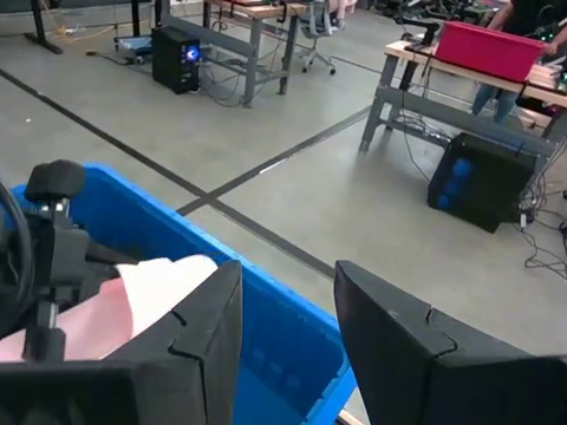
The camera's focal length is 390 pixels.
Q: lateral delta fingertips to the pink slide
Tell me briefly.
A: Approximately 15.8 cm to the left.
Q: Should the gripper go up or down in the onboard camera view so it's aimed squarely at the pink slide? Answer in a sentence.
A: The answer is down.
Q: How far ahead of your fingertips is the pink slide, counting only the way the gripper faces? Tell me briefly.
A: 18.2 cm more.
